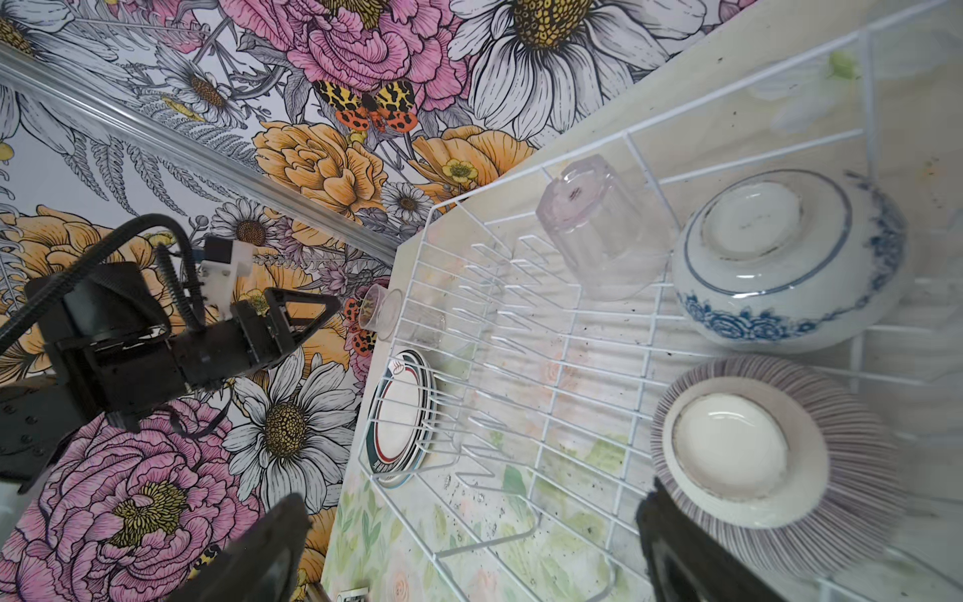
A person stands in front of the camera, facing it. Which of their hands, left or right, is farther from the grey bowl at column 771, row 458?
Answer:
Right.
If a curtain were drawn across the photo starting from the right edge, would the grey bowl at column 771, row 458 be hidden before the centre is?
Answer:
Yes.
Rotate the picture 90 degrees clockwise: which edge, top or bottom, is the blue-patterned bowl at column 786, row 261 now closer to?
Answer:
Bottom.
